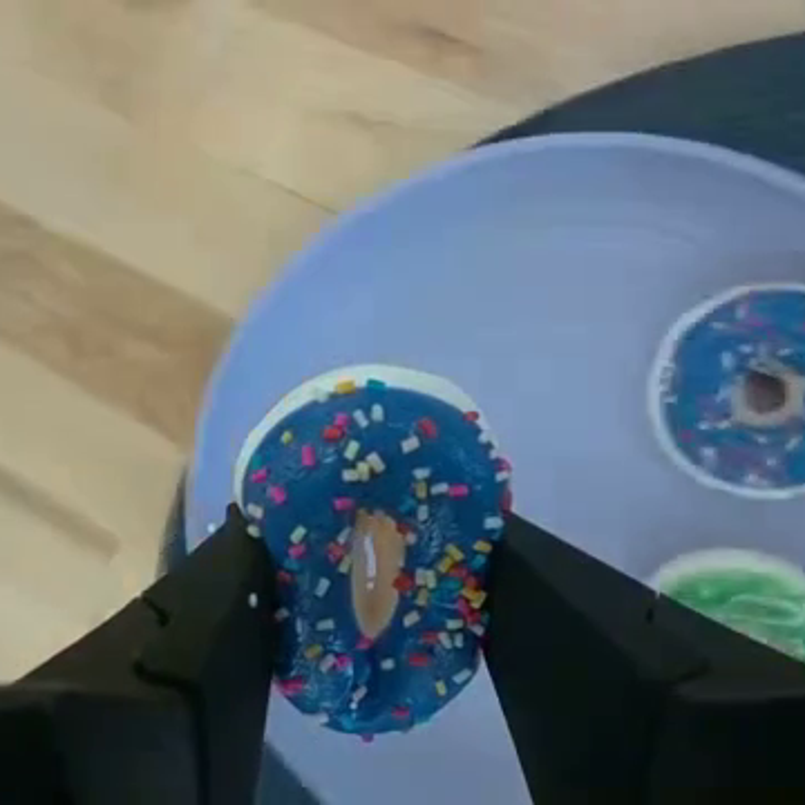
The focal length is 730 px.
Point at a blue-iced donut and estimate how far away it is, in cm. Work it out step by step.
Position in the image: (370, 457)
Edge pixels: (348, 370), (424, 719)
Apparent size = √((424 - 348)² + (719 - 370)²) = 357 px
True size ≈ 4.6 cm
Depth = focal length × true size / apparent size = 730 × 4.6 / 357 = 9.4 cm
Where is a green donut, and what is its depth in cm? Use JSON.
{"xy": [736, 584], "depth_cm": 16.5}
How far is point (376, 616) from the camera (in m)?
0.090
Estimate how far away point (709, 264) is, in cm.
16.8
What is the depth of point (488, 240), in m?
0.184
